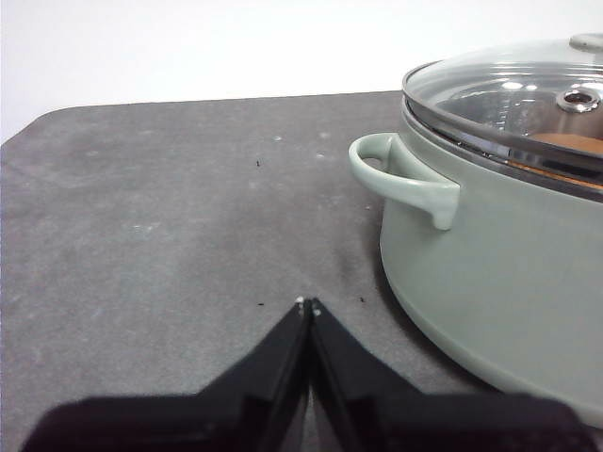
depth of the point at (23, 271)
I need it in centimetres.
34.6 cm.

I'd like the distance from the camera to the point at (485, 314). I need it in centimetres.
21.0 cm.

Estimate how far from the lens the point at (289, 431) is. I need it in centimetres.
9.2 cm.

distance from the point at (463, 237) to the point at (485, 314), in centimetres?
4.0 cm.

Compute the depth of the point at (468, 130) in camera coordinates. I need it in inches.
7.4 in.

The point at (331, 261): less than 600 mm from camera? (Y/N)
Y.

